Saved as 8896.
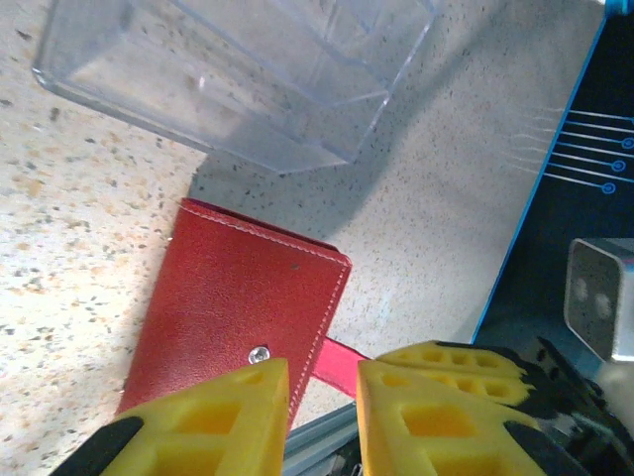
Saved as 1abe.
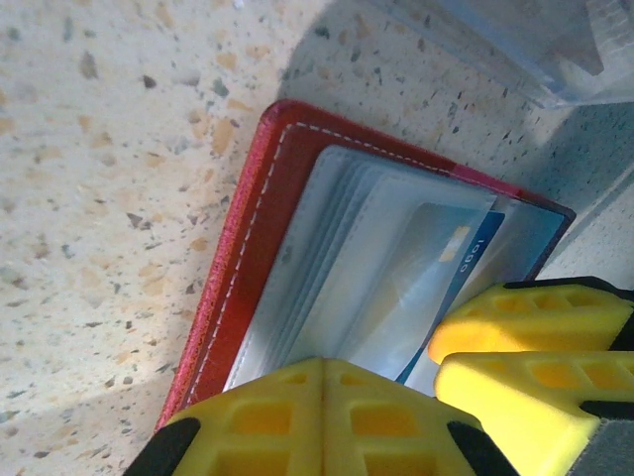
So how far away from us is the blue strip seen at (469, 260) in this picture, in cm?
approx. 12.0 cm
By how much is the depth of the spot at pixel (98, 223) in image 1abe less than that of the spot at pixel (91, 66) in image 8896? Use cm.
6.6 cm
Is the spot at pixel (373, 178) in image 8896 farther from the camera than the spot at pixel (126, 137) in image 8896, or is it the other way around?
the spot at pixel (373, 178) in image 8896
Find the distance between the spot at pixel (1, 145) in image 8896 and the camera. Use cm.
approx. 11.3 cm
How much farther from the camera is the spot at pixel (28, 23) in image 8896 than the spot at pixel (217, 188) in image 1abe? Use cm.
4.4 cm
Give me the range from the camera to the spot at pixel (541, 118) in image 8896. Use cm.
approx. 51.7 cm
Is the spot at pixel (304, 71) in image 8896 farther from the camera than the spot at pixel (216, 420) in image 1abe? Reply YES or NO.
YES
